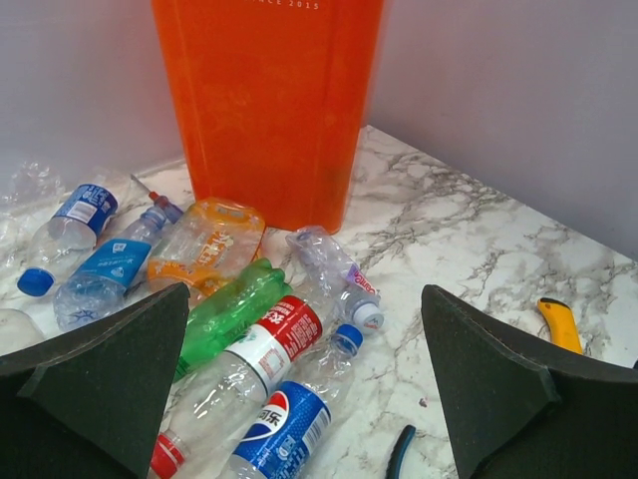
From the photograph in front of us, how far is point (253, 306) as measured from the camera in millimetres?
414

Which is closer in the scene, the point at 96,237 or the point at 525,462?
the point at 525,462

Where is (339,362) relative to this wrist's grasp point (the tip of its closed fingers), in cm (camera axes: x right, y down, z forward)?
(2.3, 9.5, 22.8)

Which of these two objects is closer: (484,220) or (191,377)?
(191,377)

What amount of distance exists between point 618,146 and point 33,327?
811mm

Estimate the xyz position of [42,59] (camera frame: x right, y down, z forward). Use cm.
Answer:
(-37.4, -24.7, 51.6)

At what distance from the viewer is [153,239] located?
50.3 centimetres

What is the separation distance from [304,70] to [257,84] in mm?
59

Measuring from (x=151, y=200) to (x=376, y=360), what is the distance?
0.43 metres

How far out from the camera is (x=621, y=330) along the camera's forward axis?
0.50m

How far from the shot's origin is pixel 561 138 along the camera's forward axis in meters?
0.65

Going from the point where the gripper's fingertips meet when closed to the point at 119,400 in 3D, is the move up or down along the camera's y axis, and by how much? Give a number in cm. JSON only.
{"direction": "down", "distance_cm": 2.1}

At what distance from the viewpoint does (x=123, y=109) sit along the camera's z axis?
2.019 feet

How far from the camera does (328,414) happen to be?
342mm

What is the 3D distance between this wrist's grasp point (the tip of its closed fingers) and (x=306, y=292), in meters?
0.31

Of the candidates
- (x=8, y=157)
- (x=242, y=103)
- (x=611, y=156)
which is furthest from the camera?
(x=611, y=156)

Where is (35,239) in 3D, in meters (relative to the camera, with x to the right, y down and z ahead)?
(-0.361, -0.005, 0.486)

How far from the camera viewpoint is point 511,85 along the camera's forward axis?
67.5cm

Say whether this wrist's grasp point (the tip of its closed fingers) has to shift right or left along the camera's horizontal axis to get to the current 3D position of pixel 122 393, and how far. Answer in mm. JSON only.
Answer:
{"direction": "left", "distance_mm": 45}

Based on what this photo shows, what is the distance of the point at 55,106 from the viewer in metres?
0.55

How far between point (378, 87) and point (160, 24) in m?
0.55

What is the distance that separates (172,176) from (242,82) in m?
0.29

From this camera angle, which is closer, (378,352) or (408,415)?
(408,415)

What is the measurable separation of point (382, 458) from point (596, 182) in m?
0.57

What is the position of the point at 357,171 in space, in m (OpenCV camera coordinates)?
(0.066, -0.138, 0.739)

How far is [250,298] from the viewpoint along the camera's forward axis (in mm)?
416

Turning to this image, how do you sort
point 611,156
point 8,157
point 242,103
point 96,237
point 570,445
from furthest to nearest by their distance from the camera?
point 611,156, point 8,157, point 96,237, point 242,103, point 570,445
